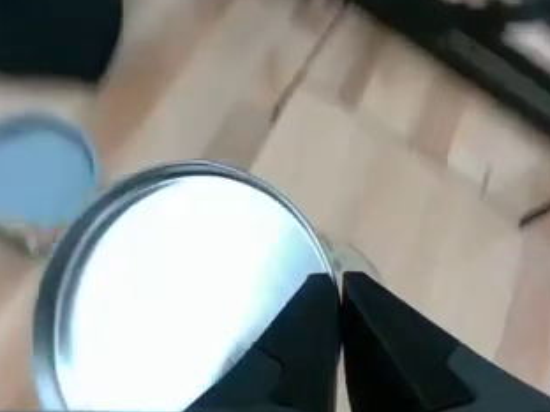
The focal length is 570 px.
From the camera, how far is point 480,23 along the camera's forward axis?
0.527m

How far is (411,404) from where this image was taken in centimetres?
6.4

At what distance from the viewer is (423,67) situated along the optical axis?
0.530 meters

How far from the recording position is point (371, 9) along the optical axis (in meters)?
0.527

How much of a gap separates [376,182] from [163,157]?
146mm

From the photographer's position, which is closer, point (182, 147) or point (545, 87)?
point (182, 147)

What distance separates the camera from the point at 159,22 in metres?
0.434

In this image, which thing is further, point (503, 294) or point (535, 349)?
point (535, 349)

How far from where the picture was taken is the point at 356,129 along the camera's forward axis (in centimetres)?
40.3

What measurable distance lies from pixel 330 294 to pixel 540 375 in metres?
0.408

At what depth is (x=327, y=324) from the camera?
0.266 feet

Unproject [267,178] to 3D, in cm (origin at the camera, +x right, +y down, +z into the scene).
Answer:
(-0.5, -1.7, 35.9)

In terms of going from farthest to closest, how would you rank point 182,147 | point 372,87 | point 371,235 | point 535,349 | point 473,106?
1. point 473,106
2. point 372,87
3. point 535,349
4. point 182,147
5. point 371,235

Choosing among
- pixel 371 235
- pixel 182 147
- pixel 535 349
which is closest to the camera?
pixel 371 235

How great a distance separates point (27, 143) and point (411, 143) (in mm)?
306

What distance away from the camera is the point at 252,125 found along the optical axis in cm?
42.7

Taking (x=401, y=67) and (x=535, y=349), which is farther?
(x=401, y=67)

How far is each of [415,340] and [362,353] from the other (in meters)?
0.012

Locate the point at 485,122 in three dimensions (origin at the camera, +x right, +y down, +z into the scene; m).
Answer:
(0.198, -0.079, 0.531)

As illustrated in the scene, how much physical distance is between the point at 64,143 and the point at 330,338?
267mm

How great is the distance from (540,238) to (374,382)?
471mm

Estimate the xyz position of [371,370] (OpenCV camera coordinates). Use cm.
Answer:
(1.4, 2.3, 8.1)

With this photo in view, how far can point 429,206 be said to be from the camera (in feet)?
1.309
